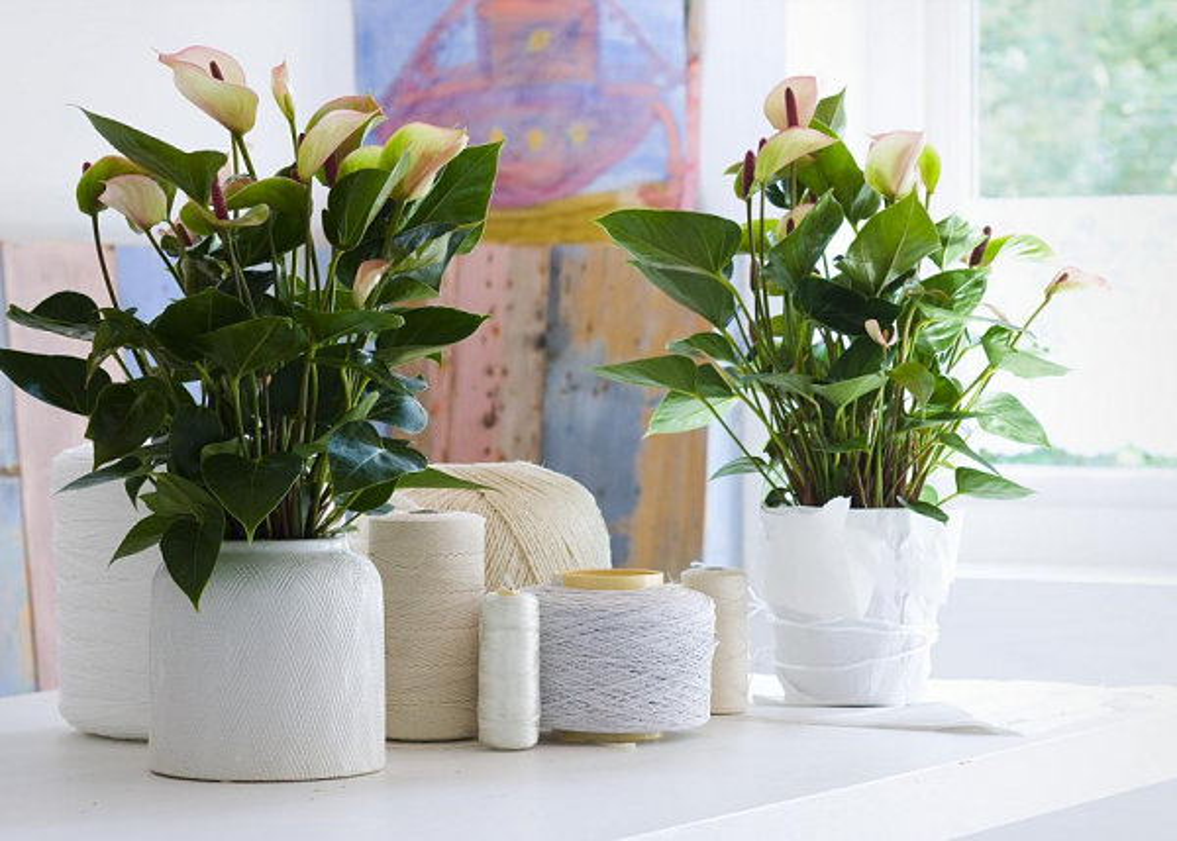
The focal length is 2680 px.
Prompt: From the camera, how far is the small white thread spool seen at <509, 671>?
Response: 1788 mm.

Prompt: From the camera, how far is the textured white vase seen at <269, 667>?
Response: 1681 mm.

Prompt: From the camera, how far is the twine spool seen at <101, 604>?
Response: 1830 mm.

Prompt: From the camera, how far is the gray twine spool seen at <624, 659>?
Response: 1800 mm.

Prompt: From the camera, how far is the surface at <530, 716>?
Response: 1804 mm.

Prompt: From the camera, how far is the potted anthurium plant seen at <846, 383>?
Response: 1878 mm.

